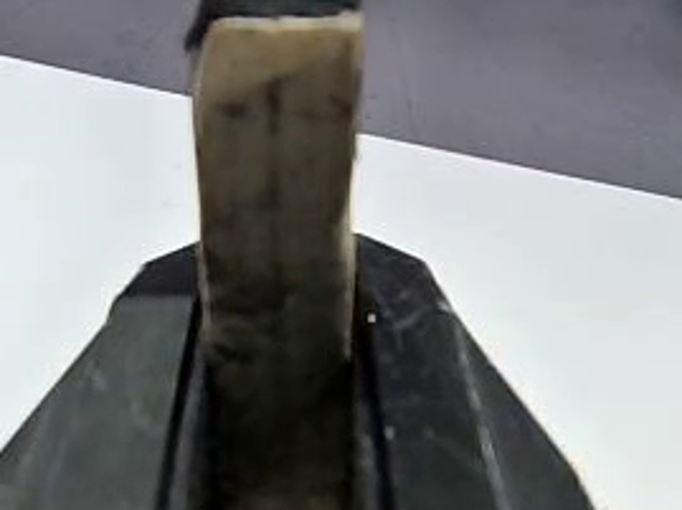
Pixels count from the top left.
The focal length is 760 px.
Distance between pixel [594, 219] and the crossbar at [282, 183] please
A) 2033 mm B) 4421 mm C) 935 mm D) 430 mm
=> D
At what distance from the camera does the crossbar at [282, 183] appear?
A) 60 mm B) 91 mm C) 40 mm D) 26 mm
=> A
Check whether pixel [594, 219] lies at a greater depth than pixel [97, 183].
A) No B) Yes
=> B
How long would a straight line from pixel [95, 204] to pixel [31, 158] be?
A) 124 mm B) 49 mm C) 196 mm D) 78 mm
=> B
